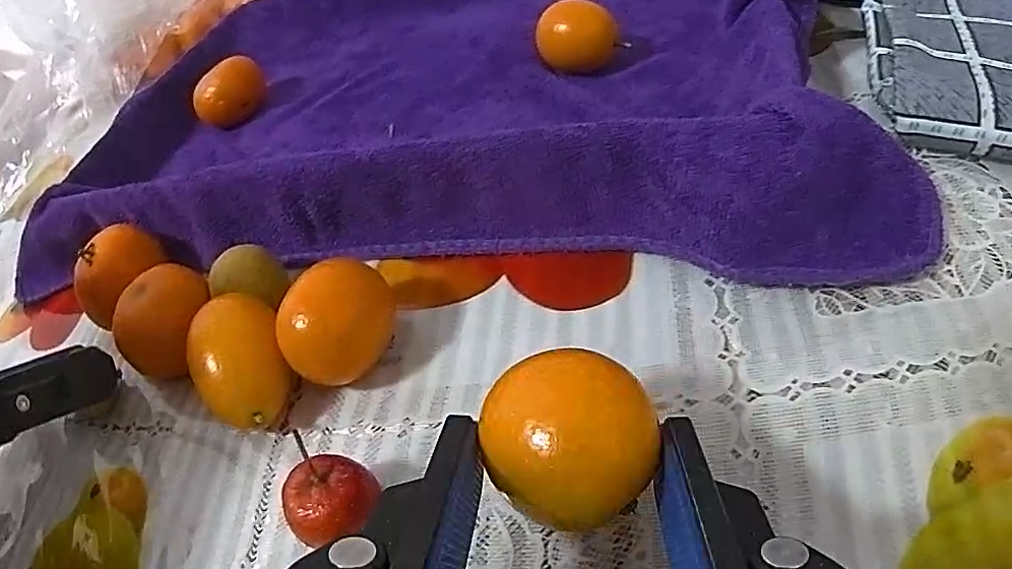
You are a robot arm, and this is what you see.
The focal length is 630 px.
On the horizontal interval spanning the centers of the small red apple at 327,498 and the large orange at 564,425, which end, right or left, is the small red apple at 327,498 at? left
If the image were flipped so that left becomes right, which side of the small red apple at 327,498 would the large orange at 564,425 be on, left or right? left
Want the purple towel at 710,159 closer to the image centre? Push it from which side, right or left? right
